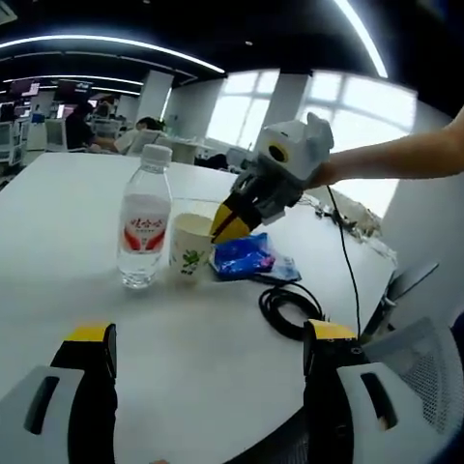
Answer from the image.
the paper cup at (190, 242) measured length - 10.0cm.
the bottle at (146, 205) vs the paper cup at (190, 242) closest - The bottle.
the paper cup at (190, 242) span across - 5.2cm.
